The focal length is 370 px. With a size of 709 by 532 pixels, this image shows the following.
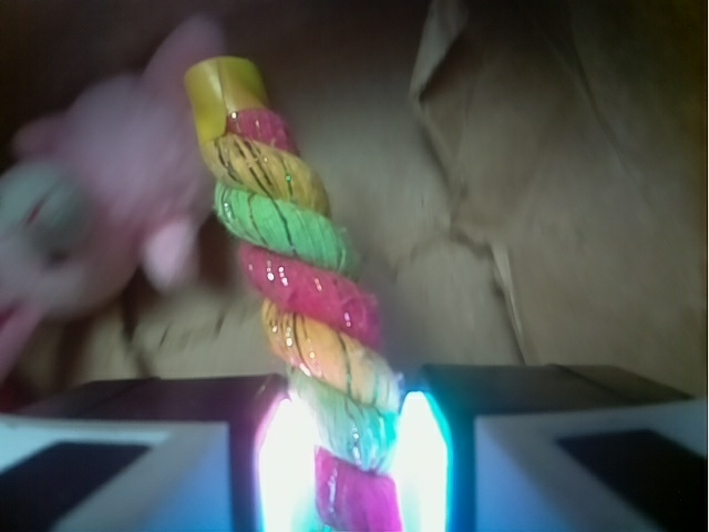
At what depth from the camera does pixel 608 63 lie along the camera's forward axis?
98 millimetres

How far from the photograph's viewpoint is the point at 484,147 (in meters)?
0.104

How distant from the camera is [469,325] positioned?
0.105 metres

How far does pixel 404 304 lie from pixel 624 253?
0.220 feet

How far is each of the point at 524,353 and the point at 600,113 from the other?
0.245 ft

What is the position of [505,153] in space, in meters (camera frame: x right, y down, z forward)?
(0.049, -0.034, 0.105)

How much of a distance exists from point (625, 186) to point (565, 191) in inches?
0.74

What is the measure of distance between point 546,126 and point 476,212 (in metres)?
0.033

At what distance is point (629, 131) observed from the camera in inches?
3.97

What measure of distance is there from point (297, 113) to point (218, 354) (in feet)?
0.247

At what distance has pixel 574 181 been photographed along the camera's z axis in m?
0.105

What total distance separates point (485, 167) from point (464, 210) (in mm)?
14

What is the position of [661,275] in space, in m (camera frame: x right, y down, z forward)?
(0.096, 0.001, 0.101)

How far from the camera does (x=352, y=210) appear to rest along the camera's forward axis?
0.356ft

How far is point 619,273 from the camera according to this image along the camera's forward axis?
0.102 m

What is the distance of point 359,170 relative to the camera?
0.109 meters

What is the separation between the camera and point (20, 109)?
9.6 cm

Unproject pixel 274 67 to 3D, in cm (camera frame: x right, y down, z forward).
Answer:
(-1.9, -6.1, 10.8)
